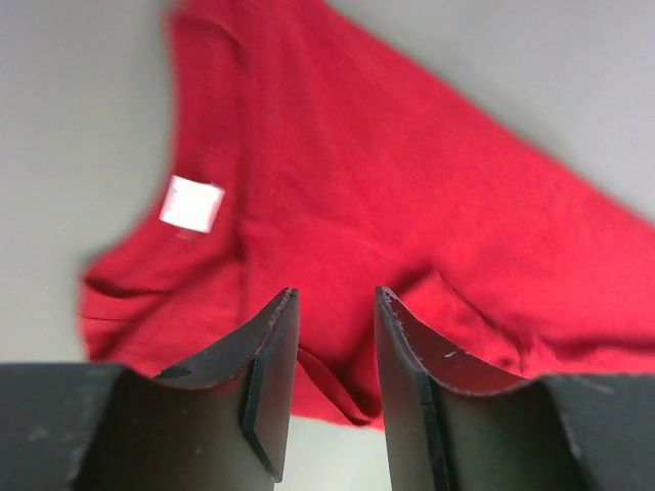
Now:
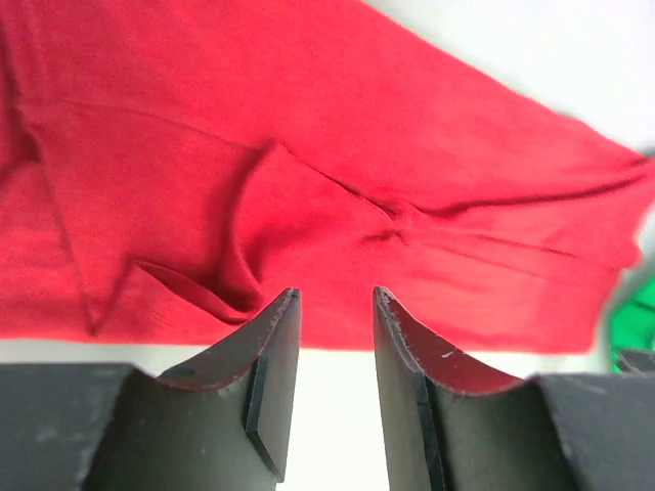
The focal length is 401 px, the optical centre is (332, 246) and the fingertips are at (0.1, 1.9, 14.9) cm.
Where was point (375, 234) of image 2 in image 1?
[498, 359]
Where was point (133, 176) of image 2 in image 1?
[307, 279]
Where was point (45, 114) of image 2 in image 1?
[259, 228]
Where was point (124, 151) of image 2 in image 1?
[305, 259]
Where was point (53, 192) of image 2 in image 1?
[246, 287]
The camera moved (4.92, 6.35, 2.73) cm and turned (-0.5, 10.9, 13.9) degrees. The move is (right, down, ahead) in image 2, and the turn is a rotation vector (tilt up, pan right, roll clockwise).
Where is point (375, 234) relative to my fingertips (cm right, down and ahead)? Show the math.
In image 1: (498, 359)
Lens distortion: small
Corrected for the turn = (498, 359) rotated by (0.5, -10.9, -13.9) degrees = (435, 317)
Disparity in y = 317 − 234 = 83 px
Pixels from centre = 317 − 246 = 71 px
Depth = (focal length × move down − pixels from centre × move ahead) ÷ disparity = (401 × 6.35 − 71 × 2.73) ÷ 83 = (2546.35 − 193.83) ÷ 83 = 2352.52 ÷ 83 = 28.3 cm
Right of the camera = (x − centre x) × depth ÷ focal length = (375 − 332) × 28.3 ÷ 401 = 3.0 cm
Down from the camera = (y − centre y) × depth ÷ focal length = (234 − 246) × 28.3 ÷ 401 = -0.8 cm
From the fingertips = (right, down, depth) − fingertips = (3.0, -0.8, 28.3) − (0.1, 1.9, 14.9) = (2.9, -2.7, 13.4) cm
Would closing now pinch that exact spot? no
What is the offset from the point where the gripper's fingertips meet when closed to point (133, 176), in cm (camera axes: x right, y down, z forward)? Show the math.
In image 1: (307, 279)
Lens distortion: small
Corrected for the turn = (307, 279) rotated by (0.5, -10.9, -13.9) degrees = (238, 291)
Disparity in y = 291 − 176 = 115 px
Pixels from centre = 291 − 246 = 45 px
Depth = (focal length × move down − pixels from centre × move ahead) ÷ disparity = (401 × 6.35 − 45 × 2.73) ÷ 115 = (2546.35 − 122.85) ÷ 115 = 2423.5 ÷ 115 = 21.1 cm
Right of the camera = (x − centre x) × depth ÷ focal length = (133 − 332) × 21.1 ÷ 401 = -10.5 cm
Down from the camera = (y − centre y) × depth ÷ focal length = (176 − 246) × 21.1 ÷ 401 = -3.7 cm
From the fingertips = (right, down, depth) − fingertips = (-10.5, -3.7, 21.1) − (0.1, 1.9, 14.9) = (-10.6, -5.6, 6.2) cm
Would closing now pinch that exact spot? no
